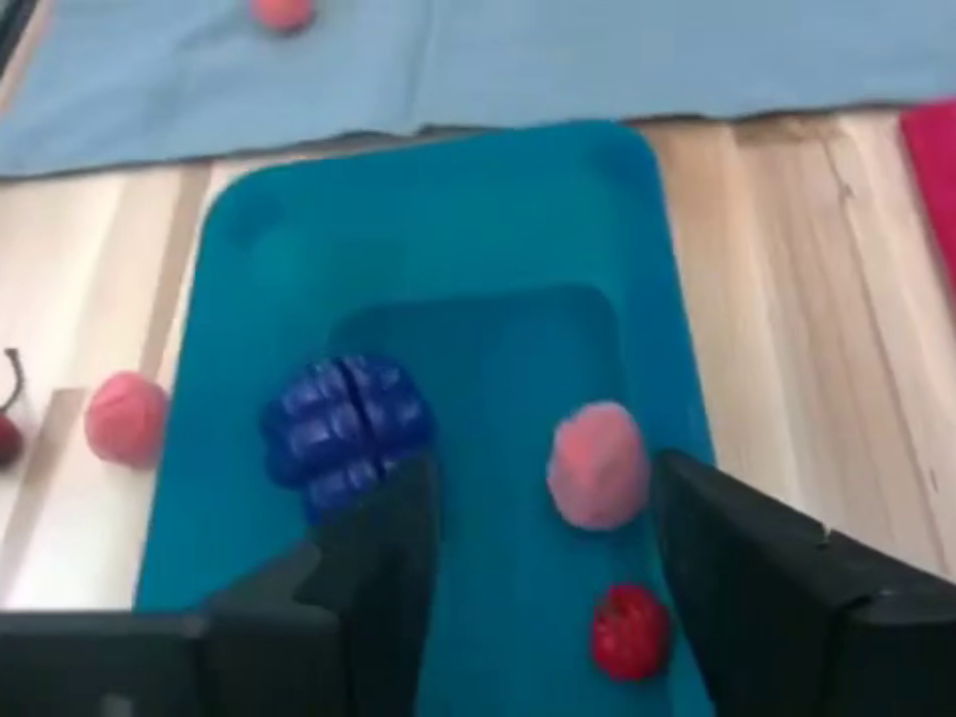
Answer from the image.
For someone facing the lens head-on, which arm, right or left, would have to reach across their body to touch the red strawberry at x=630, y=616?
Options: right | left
right
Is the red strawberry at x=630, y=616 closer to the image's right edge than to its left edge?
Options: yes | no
yes
